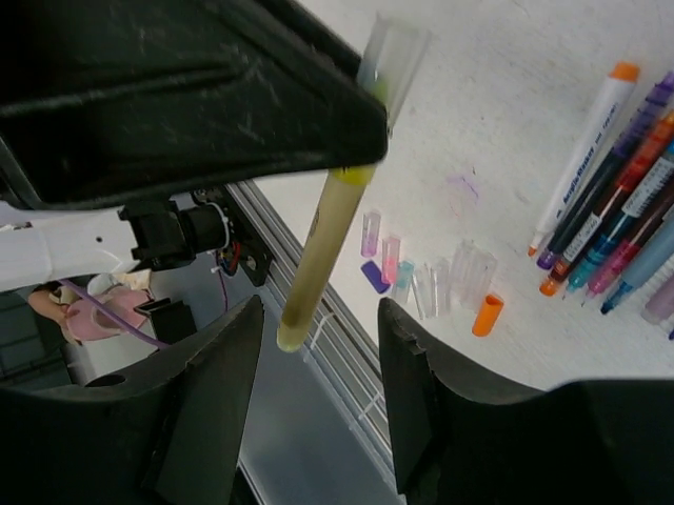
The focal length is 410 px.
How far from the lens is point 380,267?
0.37 metres

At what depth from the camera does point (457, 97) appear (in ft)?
0.89

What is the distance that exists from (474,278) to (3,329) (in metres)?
2.56

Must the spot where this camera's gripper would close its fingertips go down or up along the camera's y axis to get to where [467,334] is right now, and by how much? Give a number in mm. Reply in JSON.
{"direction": "down", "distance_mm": 42}

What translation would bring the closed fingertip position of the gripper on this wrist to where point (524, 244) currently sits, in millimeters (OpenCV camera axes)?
(127, -26, 114)

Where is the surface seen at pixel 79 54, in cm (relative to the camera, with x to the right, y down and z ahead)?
(-5.3, -4.2, 8.4)

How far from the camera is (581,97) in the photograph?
0.712 feet

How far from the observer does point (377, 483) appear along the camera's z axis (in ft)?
1.56

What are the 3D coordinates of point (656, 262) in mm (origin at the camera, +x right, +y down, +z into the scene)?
(160, 2, 204)

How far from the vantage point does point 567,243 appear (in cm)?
23.7

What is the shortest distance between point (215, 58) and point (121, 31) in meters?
0.02

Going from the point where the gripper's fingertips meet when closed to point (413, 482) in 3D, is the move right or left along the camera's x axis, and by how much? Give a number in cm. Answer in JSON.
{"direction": "right", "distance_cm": 2.2}

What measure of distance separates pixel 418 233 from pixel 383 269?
5.1 cm

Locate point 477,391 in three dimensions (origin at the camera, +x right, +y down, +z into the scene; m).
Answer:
(0.023, 0.022, 0.069)

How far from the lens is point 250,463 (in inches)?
32.22

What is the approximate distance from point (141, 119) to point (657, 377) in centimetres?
27.5

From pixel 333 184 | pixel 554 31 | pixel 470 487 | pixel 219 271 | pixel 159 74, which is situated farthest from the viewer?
pixel 219 271

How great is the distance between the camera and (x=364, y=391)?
44.9 centimetres

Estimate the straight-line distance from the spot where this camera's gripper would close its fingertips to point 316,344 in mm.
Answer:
361

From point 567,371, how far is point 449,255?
0.361 ft

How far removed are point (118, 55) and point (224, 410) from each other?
0.273 ft

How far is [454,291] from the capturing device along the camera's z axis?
31.5cm

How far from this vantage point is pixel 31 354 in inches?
84.04

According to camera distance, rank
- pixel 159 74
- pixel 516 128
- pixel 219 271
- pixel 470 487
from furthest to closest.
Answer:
pixel 219 271 > pixel 516 128 > pixel 159 74 > pixel 470 487

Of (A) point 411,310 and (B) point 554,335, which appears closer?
(B) point 554,335

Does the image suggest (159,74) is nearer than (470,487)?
No

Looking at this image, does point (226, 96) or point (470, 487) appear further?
point (226, 96)
